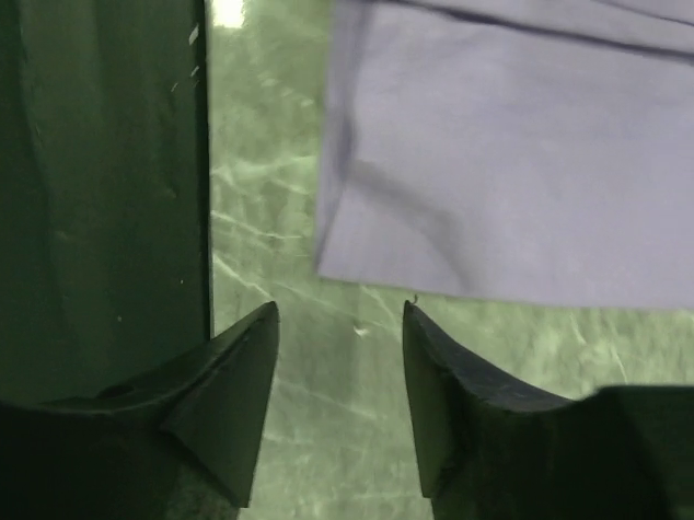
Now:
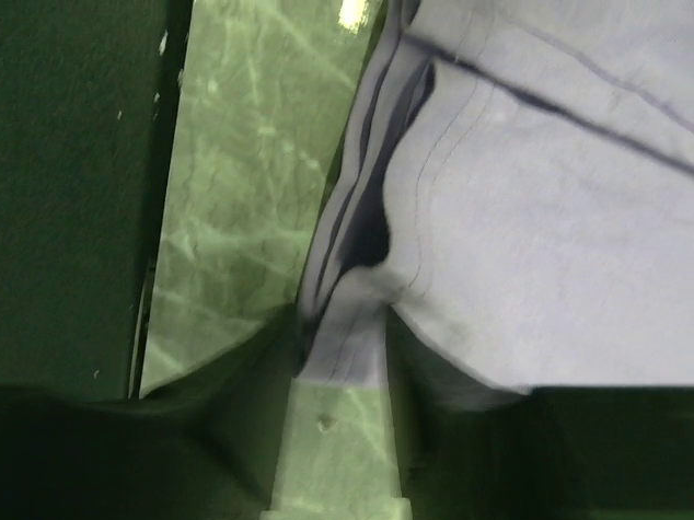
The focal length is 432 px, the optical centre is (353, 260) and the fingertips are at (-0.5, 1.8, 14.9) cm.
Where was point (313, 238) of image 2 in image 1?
[319, 157]
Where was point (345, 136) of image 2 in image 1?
[326, 75]
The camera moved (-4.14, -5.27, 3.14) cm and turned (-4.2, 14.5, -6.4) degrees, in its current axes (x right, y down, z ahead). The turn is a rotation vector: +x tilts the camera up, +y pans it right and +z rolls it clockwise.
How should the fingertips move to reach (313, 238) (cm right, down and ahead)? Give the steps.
In image 1: (319, 157)
Lens distortion: small
Without the rotation = (319, 157) rotated by (4.2, -14.5, 6.4) degrees = (217, 107)
Disparity in y = 107 - 238 = -131 px
Pixels from centre = 107 - 260 = -153 px
Depth = (focal length * move down - pixels from centre * move ahead) / disparity = (432 * (-5.27) - (-153) * 3.14) / (-131) = (-2276.64 - (-480.42)) / (-131) = -1796.22 / (-131) = 13.7 cm
Right of the camera = (x - centre x) * depth / focal length = (313 - 353) * 13.7 / 432 = -1.3 cm
Down from the camera = (y - centre y) * depth / focal length = (238 - 260) * 13.7 / 432 = -0.7 cm
Offset = (right, down, depth) - fingertips = (-1.3, -0.7, 13.7) - (-0.5, 1.8, 14.9) = (-0.8, -2.5, -1.2) cm
Between the fingers? no
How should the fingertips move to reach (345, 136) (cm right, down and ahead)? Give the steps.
In image 1: (326, 75)
Lens distortion: small
Without the rotation = (326, 75) rotated by (4.2, -14.5, 6.4) degrees = (234, 18)
Disparity in y = 18 - 136 = -118 px
Pixels from centre = 18 - 260 = -242 px
Depth = (focal length * move down - pixels from centre * move ahead) / disparity = (432 * (-5.27) - (-242) * 3.14) / (-118) = (-2276.64 - (-759.88)) / (-118) = -1516.76 / (-118) = 12.9 cm
Right of the camera = (x - centre x) * depth / focal length = (345 - 353) * 12.9 / 432 = -0.2 cm
Down from the camera = (y - centre y) * depth / focal length = (136 - 260) * 12.9 / 432 = -3.7 cm
Offset = (right, down, depth) - fingertips = (-0.2, -3.7, 12.9) - (-0.5, 1.8, 14.9) = (0.3, -5.5, -2.0) cm
Between the fingers? no
